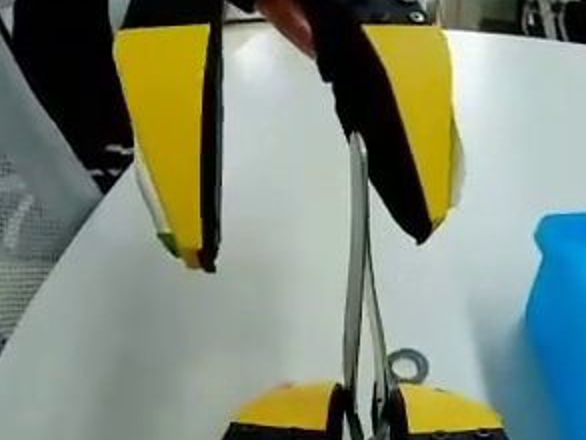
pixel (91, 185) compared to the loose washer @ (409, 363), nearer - The loose washer @ (409, 363).
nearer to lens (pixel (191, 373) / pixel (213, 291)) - Pixel (191, 373).
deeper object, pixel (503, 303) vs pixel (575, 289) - Pixel (503, 303).
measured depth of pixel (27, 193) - 25.9 centimetres.
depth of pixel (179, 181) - 7.6 centimetres.
